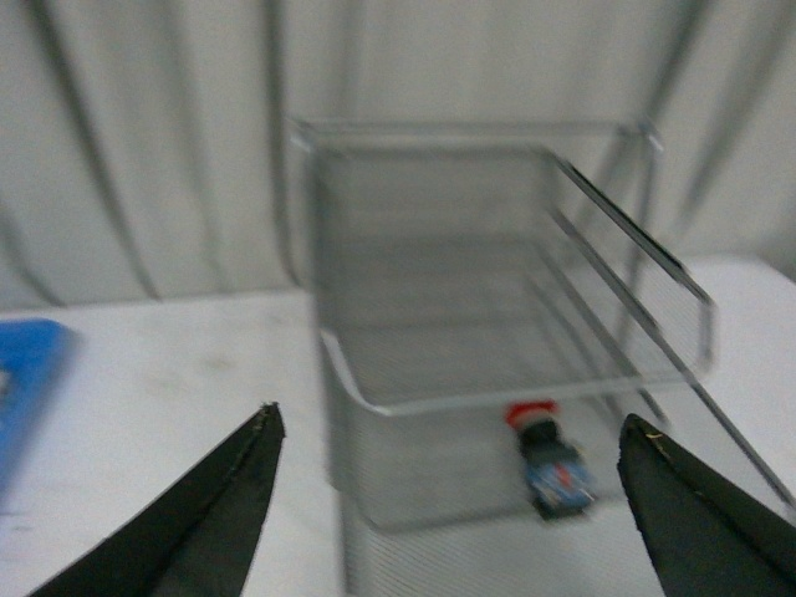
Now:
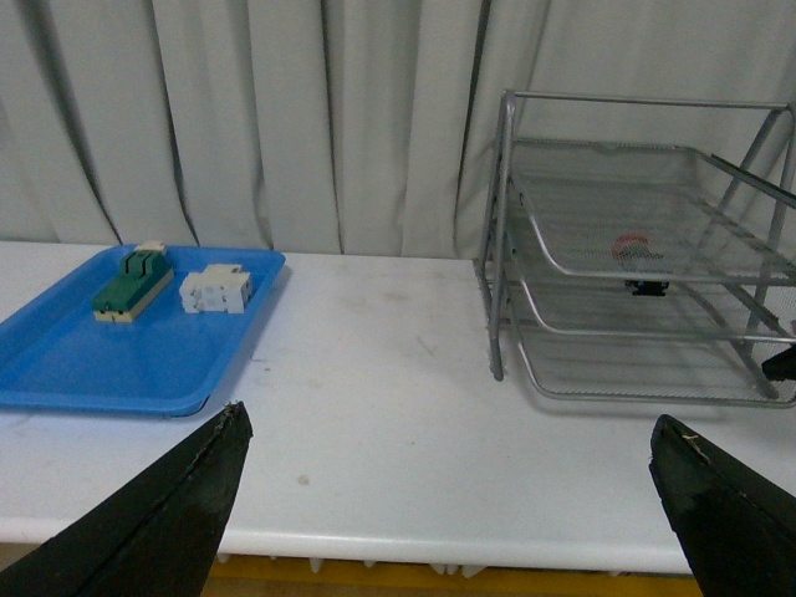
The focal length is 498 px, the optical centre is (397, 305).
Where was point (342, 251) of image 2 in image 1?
[150, 295]
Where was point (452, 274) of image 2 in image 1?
[290, 316]
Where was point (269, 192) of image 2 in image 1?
[23, 241]
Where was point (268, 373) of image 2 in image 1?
[21, 536]
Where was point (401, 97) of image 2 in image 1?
[179, 110]
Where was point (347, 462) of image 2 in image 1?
out of view
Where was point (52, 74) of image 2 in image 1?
out of view
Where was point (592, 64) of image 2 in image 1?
[427, 55]
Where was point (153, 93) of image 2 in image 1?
out of view
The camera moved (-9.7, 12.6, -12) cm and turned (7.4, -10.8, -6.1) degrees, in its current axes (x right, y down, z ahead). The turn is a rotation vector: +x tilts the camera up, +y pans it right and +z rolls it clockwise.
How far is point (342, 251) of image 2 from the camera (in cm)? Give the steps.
In image 1: (150, 295)
Lens distortion: small
With the camera's turn undone = (150, 295) rotated by (-7.4, 10.8, 6.1) degrees = (257, 338)
Parallax in y = 338 - 251 = 87 px
Pixels from centre = 338 - 305 = 33 px
Depth = (focal length * move down - pixels from centre * move ahead) / parallax = (498 * 12.6 - 33 * (-12)) / 87 = (6274.8 - (-396)) / 87 = 6670.8 / 87 = 76.7 cm
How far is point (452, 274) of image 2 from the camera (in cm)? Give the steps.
In image 1: (290, 316)
Lens distortion: small
With the camera's turn undone = (290, 316) rotated by (-7.4, 10.8, 6.1) degrees = (381, 374)
Parallax in y = 374 - 274 = 100 px
Pixels from centre = 374 - 305 = 69 px
Depth = (focal length * move down - pixels from centre * move ahead) / parallax = (498 * 12.6 - 69 * (-12)) / 100 = (6274.8 - (-828)) / 100 = 7102.8 / 100 = 71.0 cm
